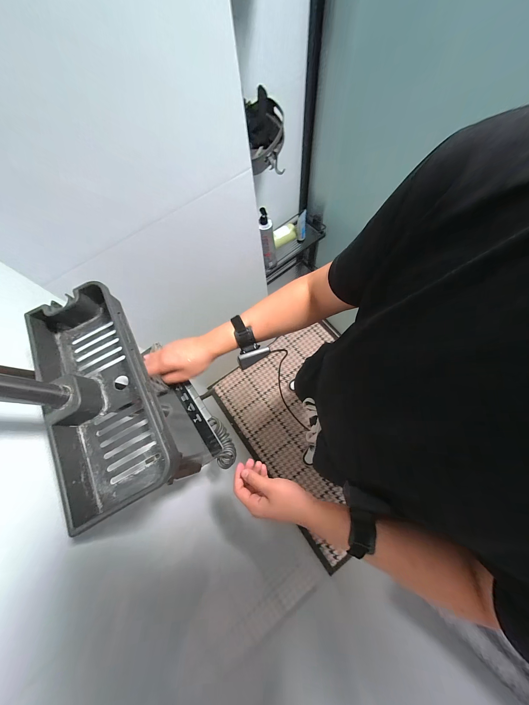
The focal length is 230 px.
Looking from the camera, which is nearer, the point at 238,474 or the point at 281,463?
the point at 238,474

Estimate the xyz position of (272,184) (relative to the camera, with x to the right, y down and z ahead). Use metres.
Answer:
(0.042, -0.920, 1.280)

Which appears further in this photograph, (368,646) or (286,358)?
(368,646)

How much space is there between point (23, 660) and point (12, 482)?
0.457 feet

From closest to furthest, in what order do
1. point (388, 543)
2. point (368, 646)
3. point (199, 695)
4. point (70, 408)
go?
point (70, 408)
point (388, 543)
point (199, 695)
point (368, 646)

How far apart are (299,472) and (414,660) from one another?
74.2 centimetres

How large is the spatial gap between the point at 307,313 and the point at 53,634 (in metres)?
0.470

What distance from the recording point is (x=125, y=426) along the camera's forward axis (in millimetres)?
288

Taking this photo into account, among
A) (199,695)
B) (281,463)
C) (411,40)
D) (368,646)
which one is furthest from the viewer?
(281,463)

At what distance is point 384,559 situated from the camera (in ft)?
1.088

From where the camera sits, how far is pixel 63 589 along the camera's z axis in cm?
21.5

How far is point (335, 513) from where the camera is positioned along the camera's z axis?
374mm

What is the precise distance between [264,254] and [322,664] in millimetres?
1350

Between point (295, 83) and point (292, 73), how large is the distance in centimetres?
5.4

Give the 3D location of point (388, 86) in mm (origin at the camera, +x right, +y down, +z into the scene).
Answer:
(245, -525, 462)

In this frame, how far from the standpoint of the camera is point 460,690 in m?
0.607

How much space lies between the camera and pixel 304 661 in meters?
0.674

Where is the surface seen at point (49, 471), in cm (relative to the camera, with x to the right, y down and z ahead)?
(-24.4, 13.4, 26.5)

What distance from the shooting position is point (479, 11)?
0.394 m

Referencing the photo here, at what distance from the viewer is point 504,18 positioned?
1.367 feet

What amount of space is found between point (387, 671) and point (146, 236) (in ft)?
4.519

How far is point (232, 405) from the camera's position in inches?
60.28

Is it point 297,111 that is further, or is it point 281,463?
point 281,463
